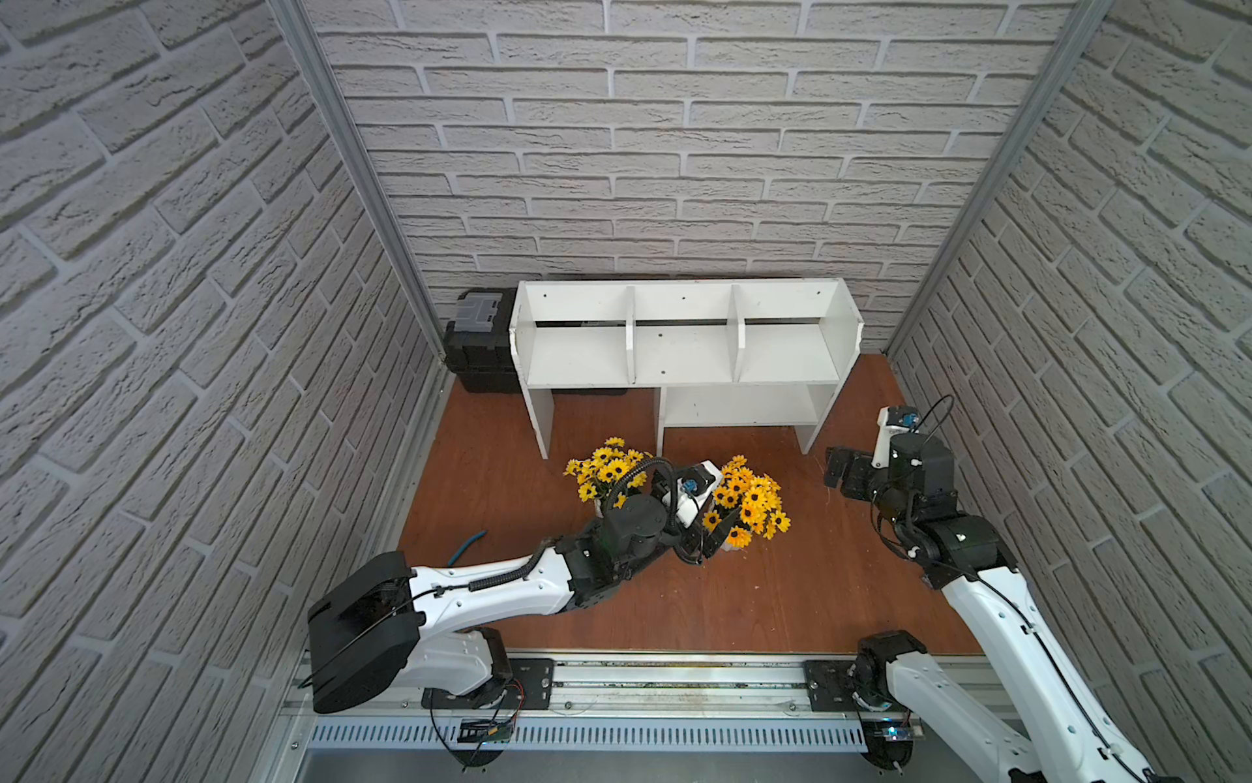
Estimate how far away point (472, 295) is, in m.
1.101
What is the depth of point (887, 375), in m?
1.213
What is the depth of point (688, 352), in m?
0.894
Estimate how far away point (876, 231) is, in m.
1.016
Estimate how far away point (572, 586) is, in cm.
55.1
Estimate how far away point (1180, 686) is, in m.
0.597
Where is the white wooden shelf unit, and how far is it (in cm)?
(719, 350), 89.4 cm
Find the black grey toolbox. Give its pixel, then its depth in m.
(477, 344), 1.026 m
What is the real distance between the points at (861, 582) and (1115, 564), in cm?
35.1
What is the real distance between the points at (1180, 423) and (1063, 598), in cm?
33.8
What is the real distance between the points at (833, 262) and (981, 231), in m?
0.280
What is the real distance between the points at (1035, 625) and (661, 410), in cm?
59.6
